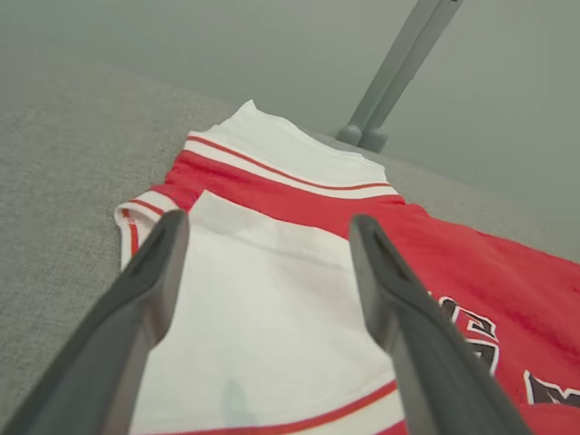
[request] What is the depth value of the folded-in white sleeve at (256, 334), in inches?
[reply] 6.6 in
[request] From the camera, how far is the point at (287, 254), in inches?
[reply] 7.8 in
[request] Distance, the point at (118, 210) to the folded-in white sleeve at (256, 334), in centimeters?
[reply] 9.0 cm
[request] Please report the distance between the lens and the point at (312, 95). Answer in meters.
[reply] 0.631 m
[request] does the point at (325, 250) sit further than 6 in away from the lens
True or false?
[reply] true
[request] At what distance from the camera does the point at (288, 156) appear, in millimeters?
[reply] 291 mm
